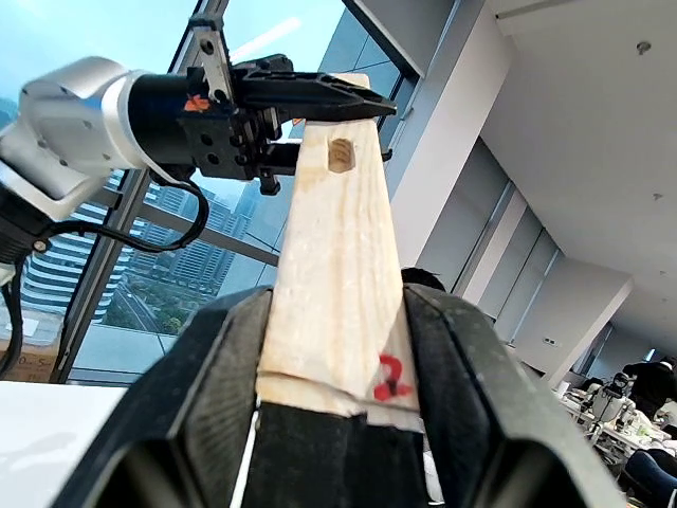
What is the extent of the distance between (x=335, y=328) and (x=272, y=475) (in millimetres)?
37

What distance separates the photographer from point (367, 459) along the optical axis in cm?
7.2

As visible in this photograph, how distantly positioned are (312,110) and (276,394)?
141 millimetres

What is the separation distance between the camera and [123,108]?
0.18m

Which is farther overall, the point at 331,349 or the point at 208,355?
the point at 331,349

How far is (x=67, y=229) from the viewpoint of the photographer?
245mm

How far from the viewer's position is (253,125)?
6.99 inches

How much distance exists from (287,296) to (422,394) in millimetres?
46

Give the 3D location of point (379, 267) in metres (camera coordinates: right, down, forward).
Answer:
(0.013, -0.002, 0.102)

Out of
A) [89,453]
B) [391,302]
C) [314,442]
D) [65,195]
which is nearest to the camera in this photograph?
[89,453]

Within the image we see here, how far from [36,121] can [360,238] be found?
0.687ft

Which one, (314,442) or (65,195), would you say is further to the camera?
(65,195)

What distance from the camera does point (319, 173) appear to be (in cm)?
13.6

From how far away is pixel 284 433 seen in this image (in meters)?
0.07

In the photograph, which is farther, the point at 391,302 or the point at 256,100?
the point at 256,100

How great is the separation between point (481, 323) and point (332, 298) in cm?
4.2

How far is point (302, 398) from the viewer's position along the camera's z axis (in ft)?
0.26

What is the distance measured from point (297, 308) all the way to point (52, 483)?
47.7cm

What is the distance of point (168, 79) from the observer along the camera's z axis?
0.18 m

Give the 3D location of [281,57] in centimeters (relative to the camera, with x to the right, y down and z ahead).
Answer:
(-3.6, -13.6, 20.3)

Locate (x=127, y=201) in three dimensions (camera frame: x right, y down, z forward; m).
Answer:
(-0.868, -0.294, 1.324)

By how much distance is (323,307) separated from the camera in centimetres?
9.3

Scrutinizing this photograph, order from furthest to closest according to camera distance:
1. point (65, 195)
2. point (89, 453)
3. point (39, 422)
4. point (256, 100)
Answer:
point (39, 422), point (65, 195), point (256, 100), point (89, 453)
